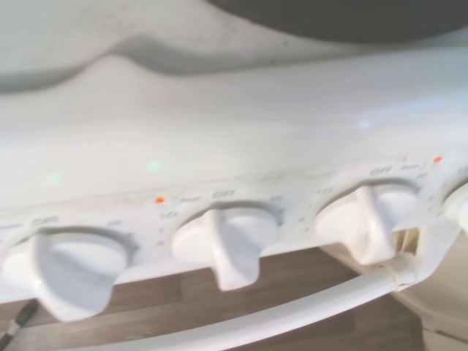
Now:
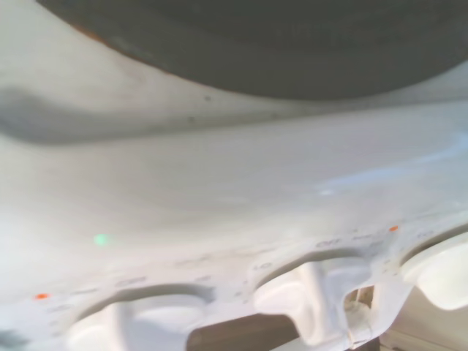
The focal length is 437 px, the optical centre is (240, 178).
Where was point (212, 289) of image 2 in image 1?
[282, 211]
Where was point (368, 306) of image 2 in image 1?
[413, 254]
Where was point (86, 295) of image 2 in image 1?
[189, 203]
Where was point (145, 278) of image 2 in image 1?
[234, 191]
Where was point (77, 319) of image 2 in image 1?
[181, 225]
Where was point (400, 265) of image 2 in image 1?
[443, 201]
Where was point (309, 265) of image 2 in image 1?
[364, 188]
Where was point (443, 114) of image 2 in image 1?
out of view
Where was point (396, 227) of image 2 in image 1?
[440, 157]
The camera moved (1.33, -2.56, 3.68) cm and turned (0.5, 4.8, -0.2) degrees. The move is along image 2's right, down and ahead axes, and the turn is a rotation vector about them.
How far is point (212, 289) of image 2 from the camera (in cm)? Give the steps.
Same point in image 1: (282, 211)
Lens distortion: small
Without the rotation = (282, 211) rotated by (-0.5, -4.8, 0.2) degrees = (245, 215)
Shift in y = 215 - 289 = -74 px
Pixels from centre = 215 - 178 = 37 px
Depth = (focal length × move down - pixels from centre × move ahead) / shift = (437 × (-2.56) - 37 × 3.68) / (-74) = (-1118.72 - 136.16) / (-74) = -1254.88 / (-74) = 17.0 cm
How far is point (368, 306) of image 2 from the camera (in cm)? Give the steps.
Same point in image 1: (413, 254)
Lens distortion: small
Without the rotation = (413, 254) rotated by (-0.5, -4.8, 0.2) degrees = (372, 256)
Shift in y = 256 - 306 = -50 px
Pixels from centre = 256 - 178 = 78 px
Depth = (focal length × move down - pixels from centre × move ahead) / shift = (437 × (-2.56) - 78 × 3.68) / (-50) = (-1118.72 - 287.04) / (-50) = -1405.76 / (-50) = 28.1 cm
